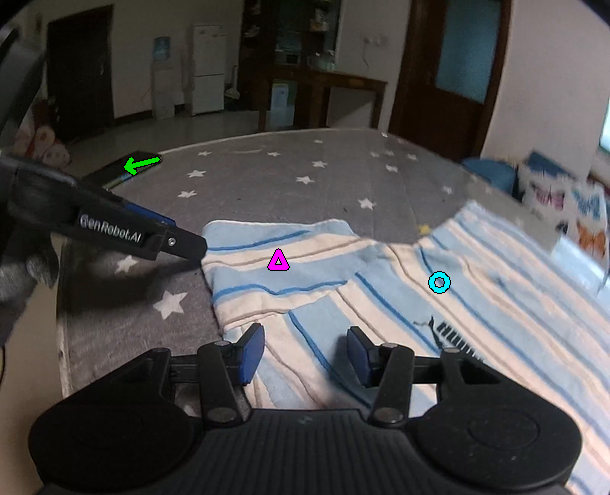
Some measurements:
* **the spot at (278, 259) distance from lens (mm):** 224
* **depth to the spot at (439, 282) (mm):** 226
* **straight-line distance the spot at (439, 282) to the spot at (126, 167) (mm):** 427
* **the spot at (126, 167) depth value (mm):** 341
